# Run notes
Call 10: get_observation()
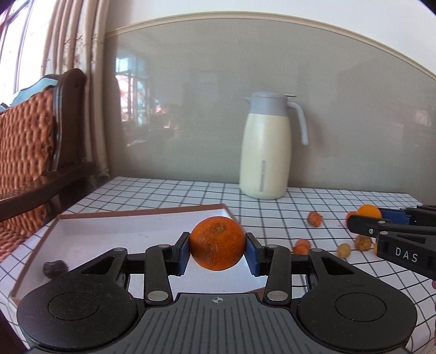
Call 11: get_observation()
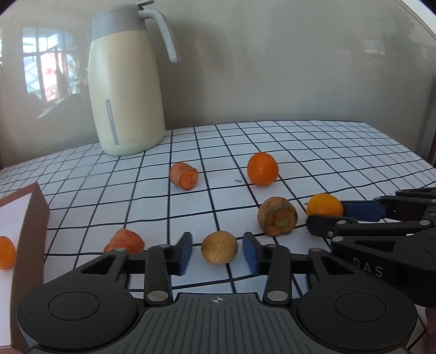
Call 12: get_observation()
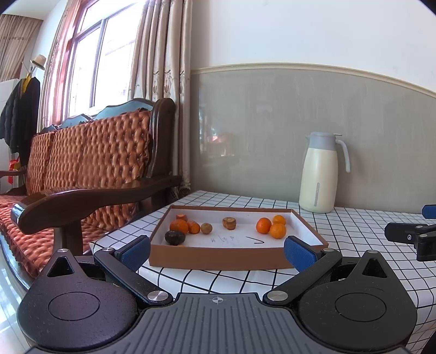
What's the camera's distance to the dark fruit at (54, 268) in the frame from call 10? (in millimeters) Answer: Around 203 millimetres.
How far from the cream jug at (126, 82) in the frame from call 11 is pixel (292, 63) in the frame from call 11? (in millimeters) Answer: They're about 389 millimetres apart.
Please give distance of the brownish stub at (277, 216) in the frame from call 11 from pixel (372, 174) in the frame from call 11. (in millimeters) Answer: Approximately 225 millimetres.
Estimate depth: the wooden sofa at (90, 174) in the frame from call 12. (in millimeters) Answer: Approximately 870 millimetres.
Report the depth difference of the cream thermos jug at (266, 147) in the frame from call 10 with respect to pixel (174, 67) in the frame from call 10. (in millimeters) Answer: Just about -82 millimetres.
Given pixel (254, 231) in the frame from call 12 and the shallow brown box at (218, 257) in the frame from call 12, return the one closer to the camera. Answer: The shallow brown box at (218, 257) in the frame from call 12, it seems.
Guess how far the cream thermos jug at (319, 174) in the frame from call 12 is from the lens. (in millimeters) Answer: Around 619 millimetres.
